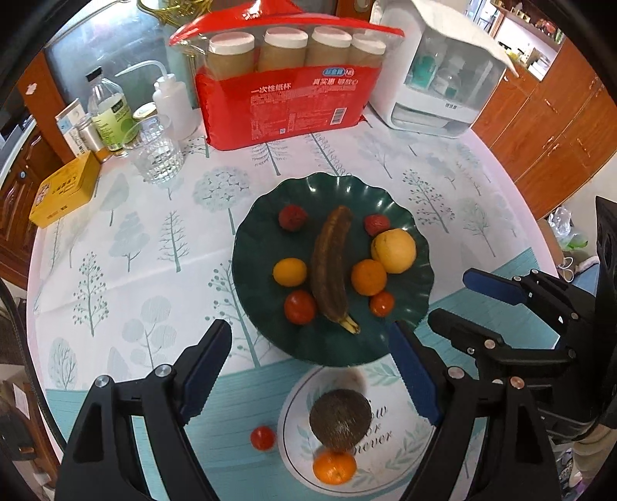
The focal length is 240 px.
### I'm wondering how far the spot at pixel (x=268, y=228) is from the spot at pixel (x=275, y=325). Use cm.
About 11.6 centimeters.

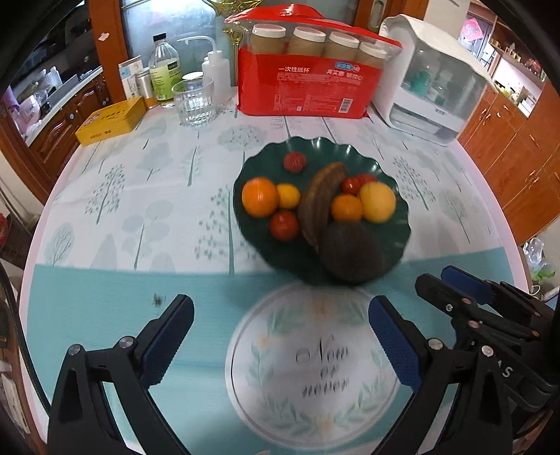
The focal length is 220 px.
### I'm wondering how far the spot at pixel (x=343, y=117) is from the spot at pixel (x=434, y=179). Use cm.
About 23.9 centimeters.

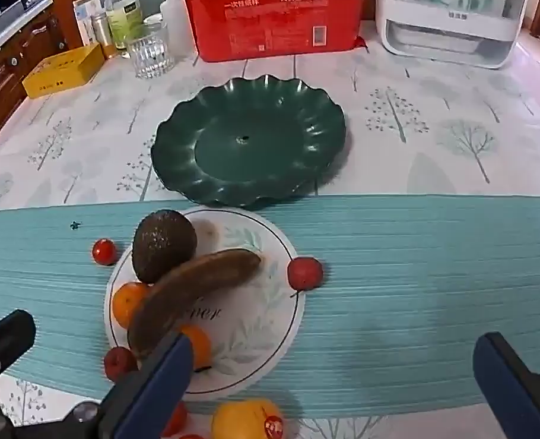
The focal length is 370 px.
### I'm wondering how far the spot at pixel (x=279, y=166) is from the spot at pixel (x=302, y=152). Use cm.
About 3.4 centimeters.

